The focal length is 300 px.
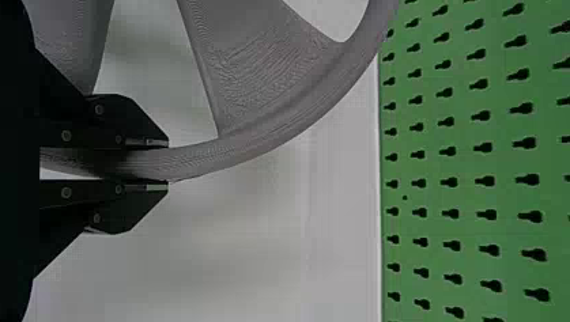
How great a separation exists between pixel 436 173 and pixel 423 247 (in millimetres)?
127

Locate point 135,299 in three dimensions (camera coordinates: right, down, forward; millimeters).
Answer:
(-143, 132, 276)

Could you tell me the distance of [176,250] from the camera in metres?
0.306

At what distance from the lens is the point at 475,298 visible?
16.69 inches

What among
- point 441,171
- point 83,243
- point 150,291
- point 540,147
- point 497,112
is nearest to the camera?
point 83,243

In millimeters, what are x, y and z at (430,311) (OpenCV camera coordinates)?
(235, 244, 467)

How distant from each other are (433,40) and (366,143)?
0.213 metres

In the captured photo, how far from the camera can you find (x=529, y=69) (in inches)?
16.01

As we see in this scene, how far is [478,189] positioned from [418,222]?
0.107 metres

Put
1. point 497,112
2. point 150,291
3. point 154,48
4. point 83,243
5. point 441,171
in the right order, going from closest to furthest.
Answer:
point 83,243
point 150,291
point 154,48
point 497,112
point 441,171

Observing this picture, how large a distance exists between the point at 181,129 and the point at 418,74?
0.440 meters

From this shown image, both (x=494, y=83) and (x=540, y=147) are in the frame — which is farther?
(x=494, y=83)

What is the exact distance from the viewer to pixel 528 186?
393mm

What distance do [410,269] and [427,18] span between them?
44.8 centimetres

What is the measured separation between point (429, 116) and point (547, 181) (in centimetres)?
18.9

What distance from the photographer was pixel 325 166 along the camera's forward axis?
0.471m

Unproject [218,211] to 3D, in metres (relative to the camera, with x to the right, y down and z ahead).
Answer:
(-0.078, 0.059, 0.342)

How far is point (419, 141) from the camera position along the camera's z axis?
0.514m

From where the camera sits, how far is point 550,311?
363mm

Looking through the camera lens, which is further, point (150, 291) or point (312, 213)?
point (312, 213)

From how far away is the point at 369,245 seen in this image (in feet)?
1.729

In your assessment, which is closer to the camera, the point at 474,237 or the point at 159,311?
the point at 159,311

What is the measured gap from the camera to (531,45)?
1.341ft
